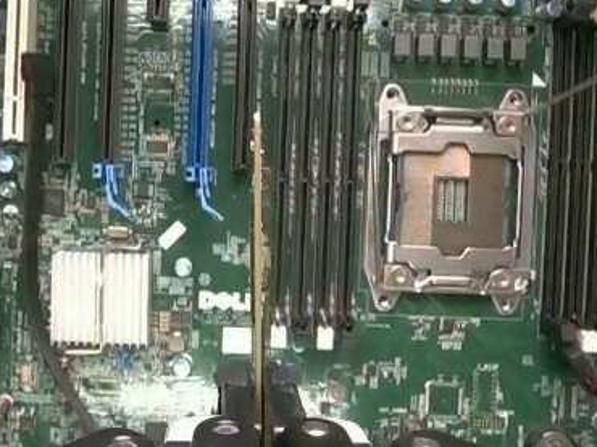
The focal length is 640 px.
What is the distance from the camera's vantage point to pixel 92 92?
280 millimetres

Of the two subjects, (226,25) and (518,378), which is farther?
(518,378)

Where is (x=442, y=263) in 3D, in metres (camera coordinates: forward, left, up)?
(0.300, -0.064, -0.018)

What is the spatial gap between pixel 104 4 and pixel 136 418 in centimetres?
19.3

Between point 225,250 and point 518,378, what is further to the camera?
point 518,378

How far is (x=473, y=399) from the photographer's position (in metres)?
0.313

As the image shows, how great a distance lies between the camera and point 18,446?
0.955 ft

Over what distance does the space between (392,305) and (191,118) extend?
4.96 inches

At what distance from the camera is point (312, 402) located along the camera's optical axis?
0.996 ft

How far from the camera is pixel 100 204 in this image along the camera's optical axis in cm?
28.5

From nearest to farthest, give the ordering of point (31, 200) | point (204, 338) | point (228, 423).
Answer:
point (228, 423) → point (31, 200) → point (204, 338)

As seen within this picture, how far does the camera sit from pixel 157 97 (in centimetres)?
28.4

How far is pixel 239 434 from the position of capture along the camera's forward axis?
4.34 inches

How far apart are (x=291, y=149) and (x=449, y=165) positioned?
0.072m

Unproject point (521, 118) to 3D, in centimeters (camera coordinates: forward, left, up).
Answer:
(30.0, -10.1, 4.8)

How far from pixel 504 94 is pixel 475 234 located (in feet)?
0.216

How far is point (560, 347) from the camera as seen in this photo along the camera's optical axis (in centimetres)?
30.5

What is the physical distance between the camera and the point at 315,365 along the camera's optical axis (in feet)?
0.994

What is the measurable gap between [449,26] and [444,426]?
18.5 cm

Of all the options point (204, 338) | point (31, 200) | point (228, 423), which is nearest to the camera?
point (228, 423)

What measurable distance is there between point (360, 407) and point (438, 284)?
67mm

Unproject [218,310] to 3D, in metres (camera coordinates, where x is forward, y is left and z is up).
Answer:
(0.296, 0.037, -0.040)

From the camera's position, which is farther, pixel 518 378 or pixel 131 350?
pixel 518 378
